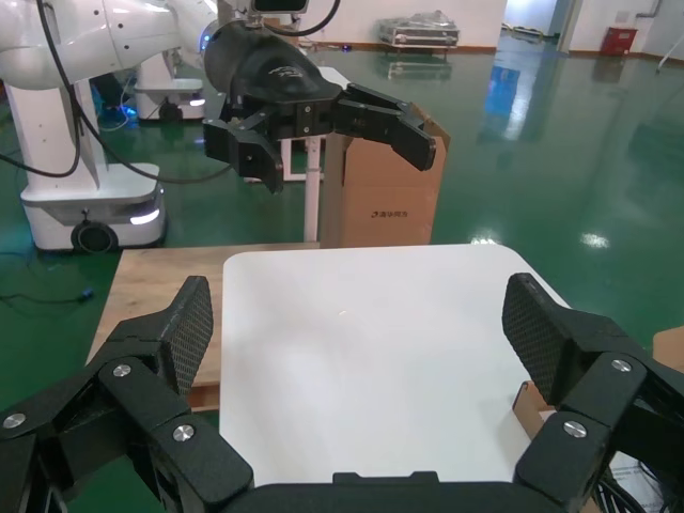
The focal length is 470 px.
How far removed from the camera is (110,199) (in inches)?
64.83

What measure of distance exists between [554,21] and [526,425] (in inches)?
271.33

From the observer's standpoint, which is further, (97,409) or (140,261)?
(140,261)

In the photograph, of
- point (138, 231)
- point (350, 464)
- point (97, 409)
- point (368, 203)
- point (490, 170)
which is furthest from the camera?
point (490, 170)

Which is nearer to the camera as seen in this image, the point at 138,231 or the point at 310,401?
the point at 310,401

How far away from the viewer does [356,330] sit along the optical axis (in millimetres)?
688

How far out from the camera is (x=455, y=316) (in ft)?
2.393

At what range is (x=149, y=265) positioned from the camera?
1.553m

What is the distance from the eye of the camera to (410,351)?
2.177 feet

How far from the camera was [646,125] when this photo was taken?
3.516 metres

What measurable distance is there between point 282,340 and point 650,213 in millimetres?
2396

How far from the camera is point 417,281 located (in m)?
0.795

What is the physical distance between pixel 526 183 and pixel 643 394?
9.037ft

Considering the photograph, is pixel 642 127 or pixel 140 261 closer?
pixel 140 261

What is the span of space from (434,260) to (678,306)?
1441 millimetres

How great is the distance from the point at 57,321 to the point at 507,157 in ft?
8.518

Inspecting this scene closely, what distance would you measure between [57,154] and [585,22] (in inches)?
244.03

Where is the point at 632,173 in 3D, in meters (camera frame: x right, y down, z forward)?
(1.721, -0.491, 2.790)

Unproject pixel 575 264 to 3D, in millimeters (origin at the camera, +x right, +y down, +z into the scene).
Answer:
(987, 34, 1986)

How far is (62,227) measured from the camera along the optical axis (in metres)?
1.686

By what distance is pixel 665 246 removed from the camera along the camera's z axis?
2117 millimetres

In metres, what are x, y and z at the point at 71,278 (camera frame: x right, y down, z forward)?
(-0.973, 0.079, 1.642)

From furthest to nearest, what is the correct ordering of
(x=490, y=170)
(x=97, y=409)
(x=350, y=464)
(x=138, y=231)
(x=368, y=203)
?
1. (x=490, y=170)
2. (x=138, y=231)
3. (x=368, y=203)
4. (x=350, y=464)
5. (x=97, y=409)
